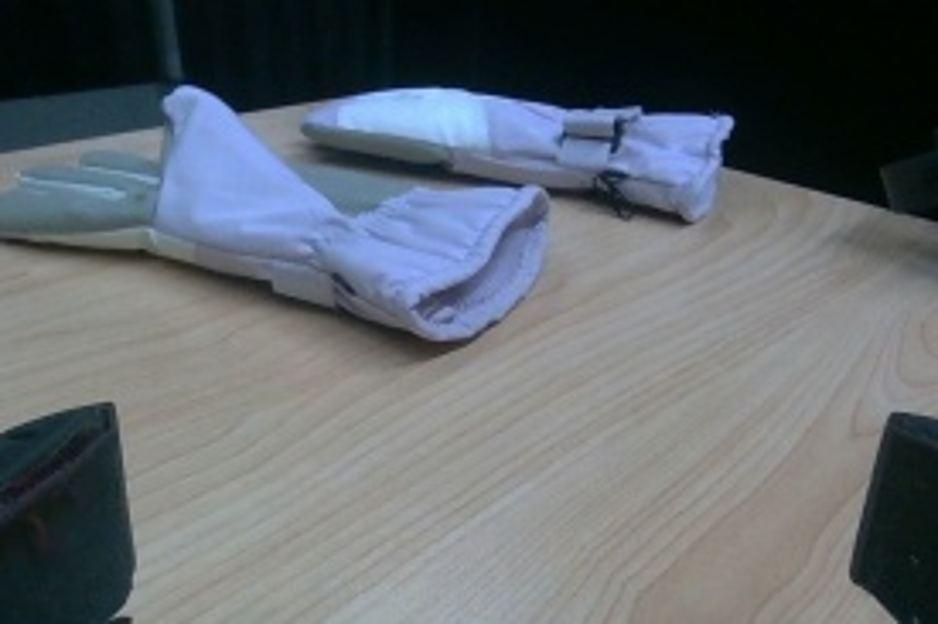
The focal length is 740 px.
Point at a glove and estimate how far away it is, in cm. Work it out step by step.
Pixel: (636, 155)
Endpoints: (304, 124), (718, 170)
Size in the image = sqrt((718 - 304)**2 + (170 - 124)**2) = 417 px
True size ~ 23.3 cm
Distance = focal length * true size / size in the image = 740 * 23.3 / 417 = 41.3 cm
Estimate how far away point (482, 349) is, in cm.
26.8
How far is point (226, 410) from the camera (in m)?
0.230
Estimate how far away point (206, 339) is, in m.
0.268
